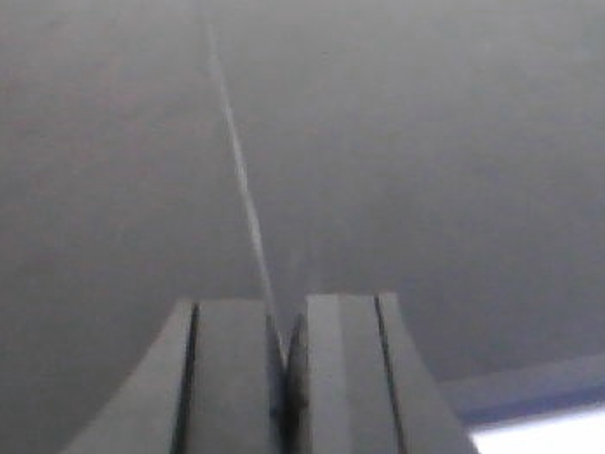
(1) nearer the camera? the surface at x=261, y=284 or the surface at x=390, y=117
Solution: The surface at x=261, y=284.
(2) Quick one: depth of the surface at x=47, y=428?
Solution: 28.2 centimeters.
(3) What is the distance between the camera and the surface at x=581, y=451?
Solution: 28.5 centimeters.
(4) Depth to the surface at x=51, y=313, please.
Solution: 31.7 centimeters.
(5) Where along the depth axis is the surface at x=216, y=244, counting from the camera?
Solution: 33.8 centimeters.
